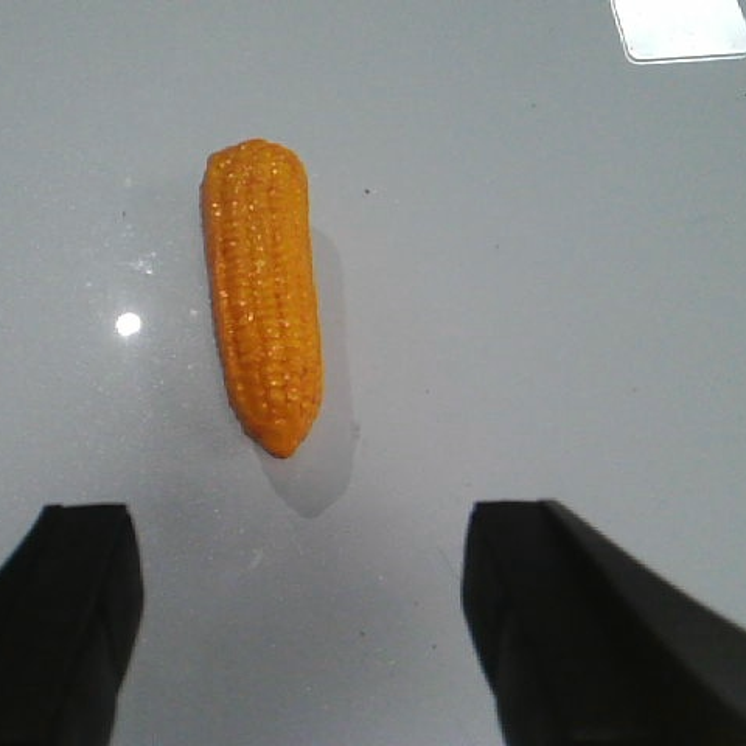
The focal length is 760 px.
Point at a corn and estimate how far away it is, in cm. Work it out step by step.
Pixel: (254, 187)
Endpoints: (249, 140), (276, 456)
Size in the image = sqrt((276 - 249)^2 + (456 - 140)^2) = 317 px
Actual size ≈ 13.0 cm
Depth = focal length * actual size / size in the image = 760 * 13.0 / 317 = 31.2 cm
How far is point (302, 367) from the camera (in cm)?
27.7
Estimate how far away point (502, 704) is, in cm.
9.5
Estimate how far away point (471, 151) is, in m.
0.357
